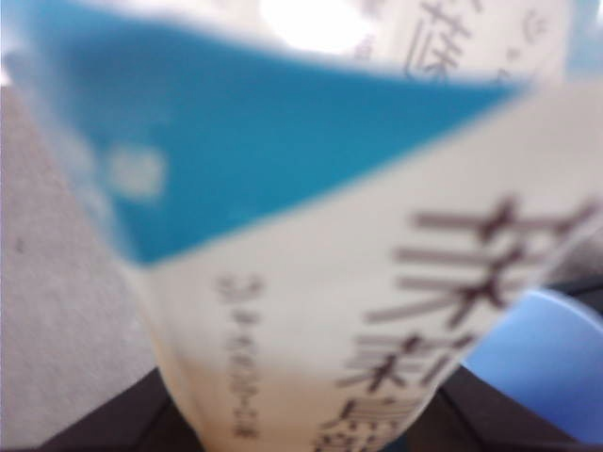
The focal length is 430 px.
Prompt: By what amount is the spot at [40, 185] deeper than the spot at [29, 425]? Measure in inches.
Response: 6.0

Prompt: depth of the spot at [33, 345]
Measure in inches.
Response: 11.5

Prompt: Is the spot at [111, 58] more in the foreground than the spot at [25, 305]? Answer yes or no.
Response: Yes

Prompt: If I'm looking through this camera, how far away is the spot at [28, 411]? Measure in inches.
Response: 10.3

